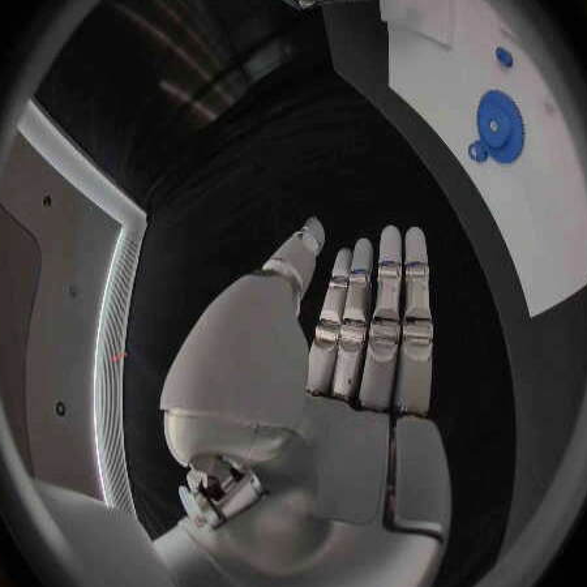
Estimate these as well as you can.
depth difference (the spot at pixel (200, 127) farther than the spot at pixel (380, 211)) (centimetres) ... 24
depth at the spot at pixel (166, 213) (centimetres) ... 110
the spot at pixel (200, 208) depth value (centimetres) ... 96
line length the spot at pixel (159, 198) to the spot at pixel (166, 213) (centimetres) ... 19
range the spot at pixel (200, 127) to the spot at pixel (228, 170) (centimetres) ... 34
the spot at pixel (228, 170) range from camera (centimetres) ... 96
